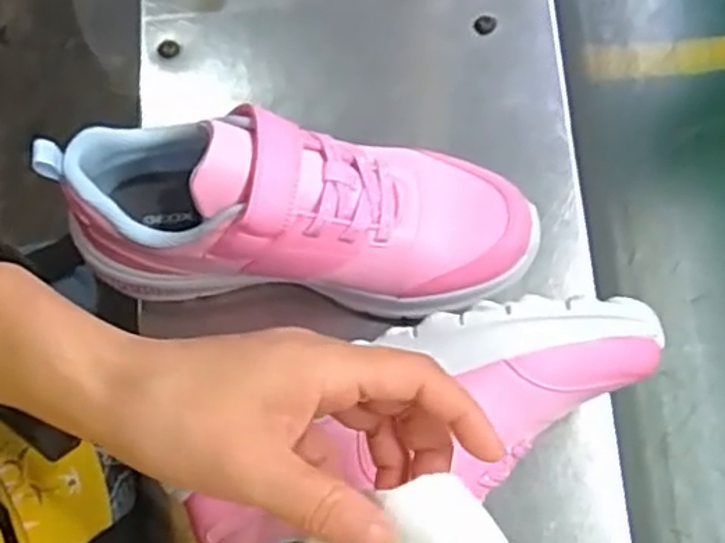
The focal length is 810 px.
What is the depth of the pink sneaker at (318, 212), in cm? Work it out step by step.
Edges: (40, 176), (534, 208)
Physical span parallel to the image plane ≈ 26.7 cm
Apparent span = √((534 - 40)² + (208 - 176)²) = 495 px
Depth = focal length · physical span / apparent span = 810 · 26.7 / 495 = 43.7 cm
